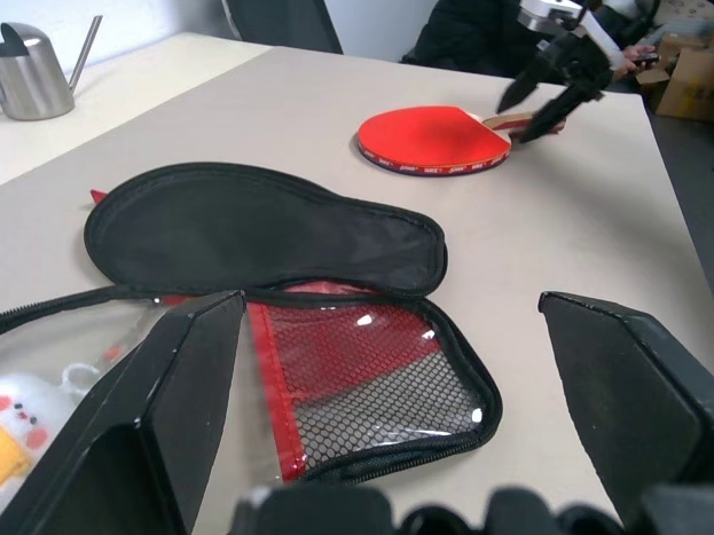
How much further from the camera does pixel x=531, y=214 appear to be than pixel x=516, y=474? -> Approx. 18.2 cm.
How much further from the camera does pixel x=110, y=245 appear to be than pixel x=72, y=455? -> Approx. 26.8 cm.
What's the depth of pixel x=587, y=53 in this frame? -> Approx. 41.9 cm.
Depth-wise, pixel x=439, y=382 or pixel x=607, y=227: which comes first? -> Pixel x=439, y=382.
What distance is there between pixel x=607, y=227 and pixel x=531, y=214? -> Approx. 6.3 cm.
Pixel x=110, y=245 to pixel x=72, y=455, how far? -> Approx. 30.6 cm.
